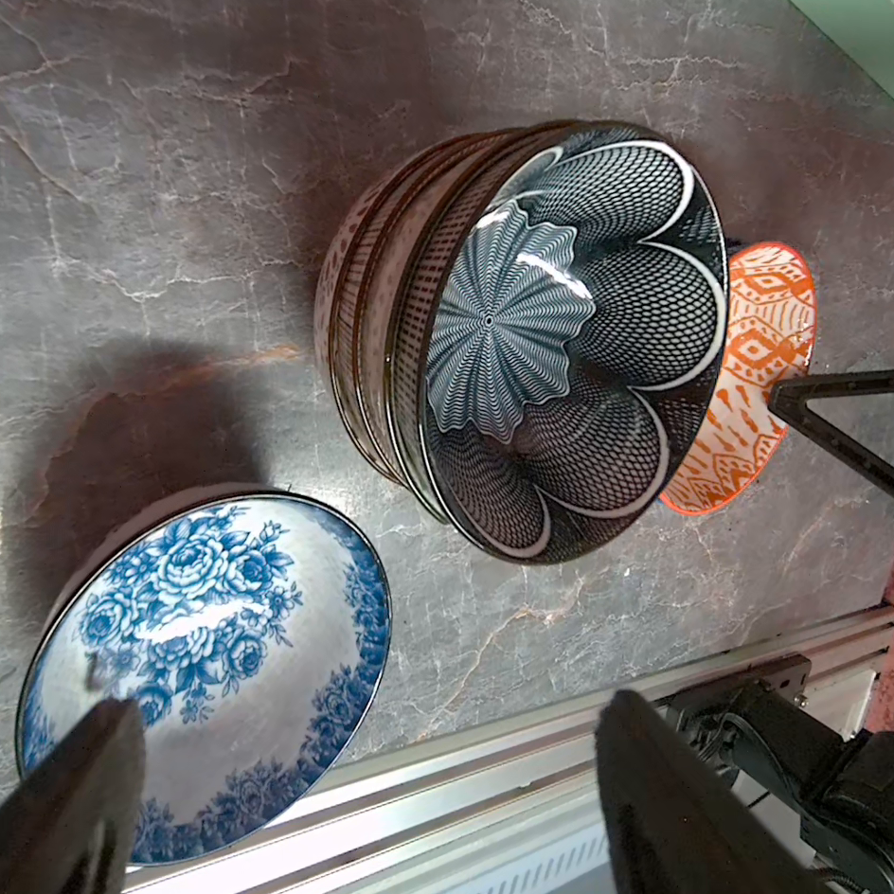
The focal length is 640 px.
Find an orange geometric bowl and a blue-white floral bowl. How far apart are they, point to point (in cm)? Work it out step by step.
Orange geometric bowl: pixel (768, 271), depth: about 28.3 cm
Blue-white floral bowl: pixel (232, 622), depth: about 24.6 cm
Offset across the image: about 26.5 cm
Depth offset = 28.3 - 24.6 = 3.7 cm
Distance = sqrt(offset across the image^2 + depth offset^2) = sqrt(26.5^2 + 3.7^2) = 26.8 cm
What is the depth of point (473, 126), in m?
0.265
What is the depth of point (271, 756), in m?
0.230
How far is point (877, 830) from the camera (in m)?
0.388
